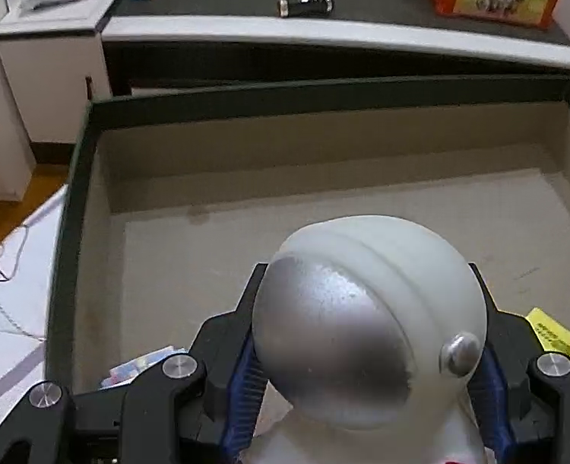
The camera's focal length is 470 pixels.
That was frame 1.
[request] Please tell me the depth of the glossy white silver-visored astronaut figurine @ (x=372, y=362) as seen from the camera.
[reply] 3.0 in
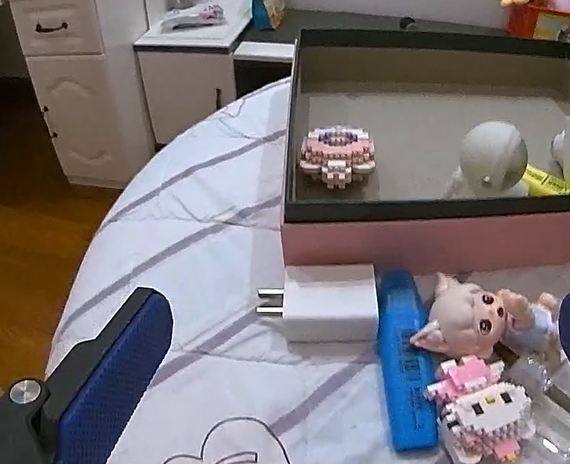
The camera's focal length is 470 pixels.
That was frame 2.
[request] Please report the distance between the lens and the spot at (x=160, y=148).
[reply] 58.6 in
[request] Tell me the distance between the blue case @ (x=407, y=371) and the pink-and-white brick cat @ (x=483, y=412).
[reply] 1.7 in
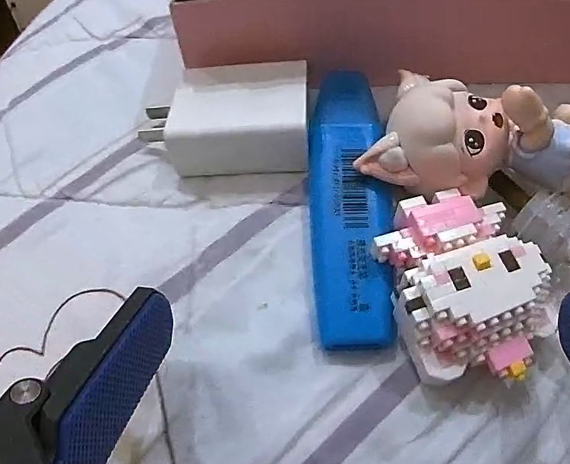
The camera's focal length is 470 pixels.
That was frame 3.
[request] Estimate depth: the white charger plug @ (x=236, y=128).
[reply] 5.9 in
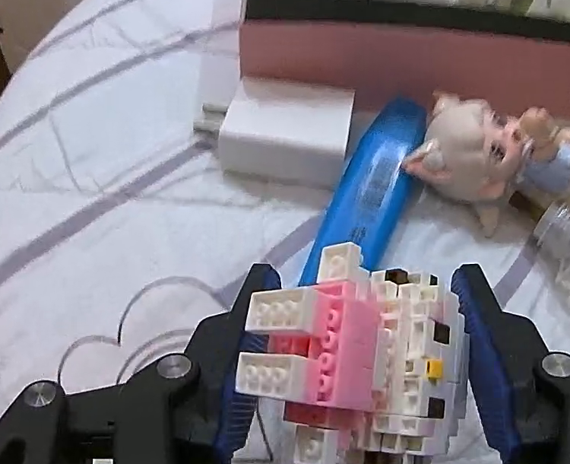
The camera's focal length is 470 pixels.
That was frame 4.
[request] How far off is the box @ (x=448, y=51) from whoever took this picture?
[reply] 7.3 in
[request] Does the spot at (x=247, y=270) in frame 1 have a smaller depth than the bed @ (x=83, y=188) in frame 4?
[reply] nope
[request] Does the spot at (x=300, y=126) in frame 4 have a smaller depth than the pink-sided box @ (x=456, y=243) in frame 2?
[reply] yep
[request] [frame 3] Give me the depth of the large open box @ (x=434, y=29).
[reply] 6.3 in
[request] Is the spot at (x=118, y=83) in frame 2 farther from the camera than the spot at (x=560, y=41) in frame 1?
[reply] yep
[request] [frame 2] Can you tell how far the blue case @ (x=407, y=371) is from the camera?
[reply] 8.6 in
